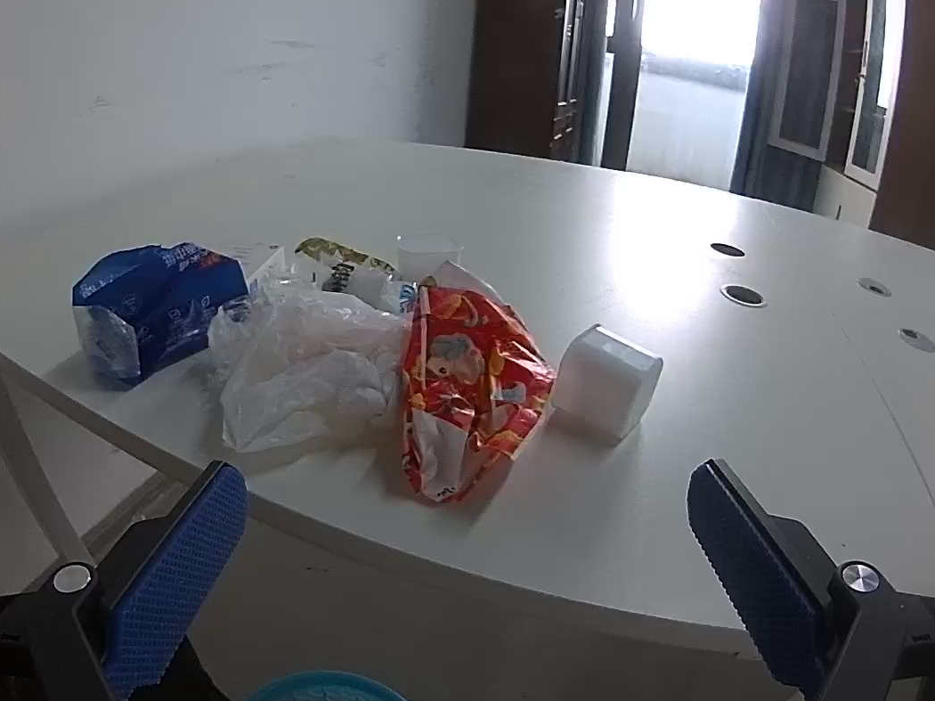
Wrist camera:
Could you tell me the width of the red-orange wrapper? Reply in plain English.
Somewhere near 9.7 cm.
